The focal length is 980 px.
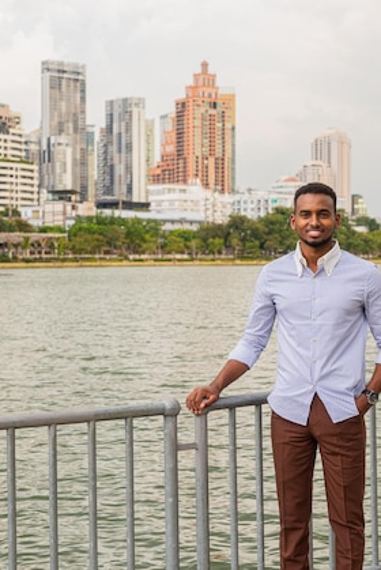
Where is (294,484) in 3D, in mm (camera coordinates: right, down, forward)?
(531, 1021, 5047)

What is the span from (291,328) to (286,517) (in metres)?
1.00

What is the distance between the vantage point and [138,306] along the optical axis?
70.9 meters

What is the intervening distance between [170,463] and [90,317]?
2184 inches

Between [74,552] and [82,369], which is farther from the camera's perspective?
[82,369]

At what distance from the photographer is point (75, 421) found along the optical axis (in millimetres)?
4771

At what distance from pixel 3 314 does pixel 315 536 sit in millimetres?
53740

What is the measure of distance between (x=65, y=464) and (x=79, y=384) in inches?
522

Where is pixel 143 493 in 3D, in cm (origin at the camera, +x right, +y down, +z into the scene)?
(-67, 298, 1414)

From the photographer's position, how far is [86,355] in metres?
37.7

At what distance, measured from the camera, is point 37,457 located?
668 inches

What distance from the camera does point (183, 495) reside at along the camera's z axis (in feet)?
44.9

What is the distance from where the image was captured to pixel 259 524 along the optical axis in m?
5.47

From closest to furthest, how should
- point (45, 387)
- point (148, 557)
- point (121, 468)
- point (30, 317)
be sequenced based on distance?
point (148, 557) → point (121, 468) → point (45, 387) → point (30, 317)

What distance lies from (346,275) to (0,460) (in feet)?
40.9

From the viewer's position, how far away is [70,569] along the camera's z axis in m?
10.6

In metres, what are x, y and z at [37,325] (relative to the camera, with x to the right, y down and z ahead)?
(-8.37, 2.23, 53.89)

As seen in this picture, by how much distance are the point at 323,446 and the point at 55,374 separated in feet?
90.1

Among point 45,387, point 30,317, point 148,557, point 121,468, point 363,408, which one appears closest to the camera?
point 363,408

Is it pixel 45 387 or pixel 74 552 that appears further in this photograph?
pixel 45 387

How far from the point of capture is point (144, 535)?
12.0 metres

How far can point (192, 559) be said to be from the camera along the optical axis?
10839 millimetres

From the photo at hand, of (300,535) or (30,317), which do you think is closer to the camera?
(300,535)
